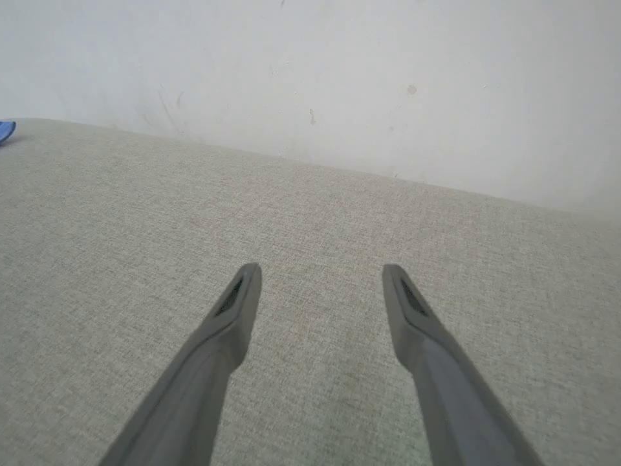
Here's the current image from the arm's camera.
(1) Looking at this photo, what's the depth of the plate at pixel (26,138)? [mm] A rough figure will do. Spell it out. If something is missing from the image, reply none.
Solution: none
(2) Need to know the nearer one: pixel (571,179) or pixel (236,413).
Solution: Pixel (236,413).
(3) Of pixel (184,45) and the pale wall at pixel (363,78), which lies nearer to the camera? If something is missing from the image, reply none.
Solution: The pale wall at pixel (363,78).
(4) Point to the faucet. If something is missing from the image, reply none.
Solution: none
